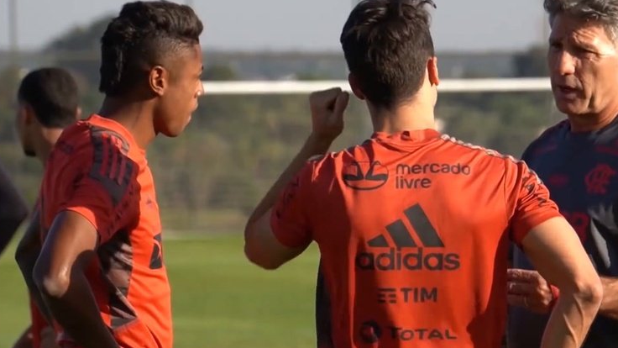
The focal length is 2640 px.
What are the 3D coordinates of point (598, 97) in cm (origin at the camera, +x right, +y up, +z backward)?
(89, 23, -810)

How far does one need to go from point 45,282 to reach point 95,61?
148 ft

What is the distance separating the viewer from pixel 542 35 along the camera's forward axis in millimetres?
59818

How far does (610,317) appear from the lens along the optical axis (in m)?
7.43

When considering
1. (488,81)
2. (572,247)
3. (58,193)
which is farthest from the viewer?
(488,81)

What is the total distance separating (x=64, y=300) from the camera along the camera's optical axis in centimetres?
715

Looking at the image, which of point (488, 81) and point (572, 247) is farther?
point (488, 81)

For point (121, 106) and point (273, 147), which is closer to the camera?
point (121, 106)

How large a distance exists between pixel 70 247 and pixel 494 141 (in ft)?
139

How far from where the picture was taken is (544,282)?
6.97m

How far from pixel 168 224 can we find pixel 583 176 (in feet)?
128

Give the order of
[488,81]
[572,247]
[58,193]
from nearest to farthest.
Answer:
[572,247]
[58,193]
[488,81]

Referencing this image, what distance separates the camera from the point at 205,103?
49269 mm

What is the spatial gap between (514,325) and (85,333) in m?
1.59

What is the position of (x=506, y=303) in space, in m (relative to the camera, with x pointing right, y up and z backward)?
(0.49, -0.32, -6.51)

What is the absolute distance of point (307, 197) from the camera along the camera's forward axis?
6.41 meters

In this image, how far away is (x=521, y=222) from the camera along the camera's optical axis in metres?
6.26

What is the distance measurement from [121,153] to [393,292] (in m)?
1.47

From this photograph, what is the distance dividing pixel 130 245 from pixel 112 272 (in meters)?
0.10

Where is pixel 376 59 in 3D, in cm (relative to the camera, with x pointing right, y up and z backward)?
(16, 28, -639)

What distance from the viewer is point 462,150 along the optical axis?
6417 millimetres

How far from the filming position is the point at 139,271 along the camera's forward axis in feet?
25.1

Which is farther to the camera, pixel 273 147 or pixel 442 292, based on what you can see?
pixel 273 147
